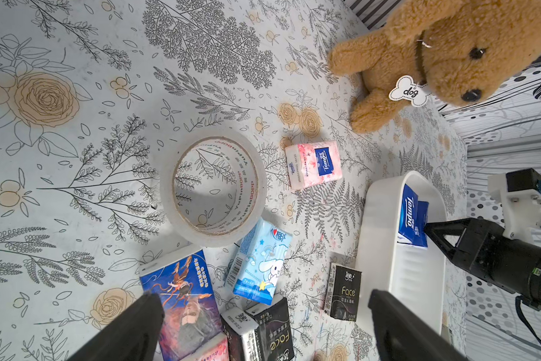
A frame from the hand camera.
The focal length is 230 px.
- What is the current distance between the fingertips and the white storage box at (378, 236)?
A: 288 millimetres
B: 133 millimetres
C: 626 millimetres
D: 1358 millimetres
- A
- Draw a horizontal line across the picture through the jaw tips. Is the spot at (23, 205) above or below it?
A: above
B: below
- A
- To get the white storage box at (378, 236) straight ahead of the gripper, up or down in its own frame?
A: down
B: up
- A
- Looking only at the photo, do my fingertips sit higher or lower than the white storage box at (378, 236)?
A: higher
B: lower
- B
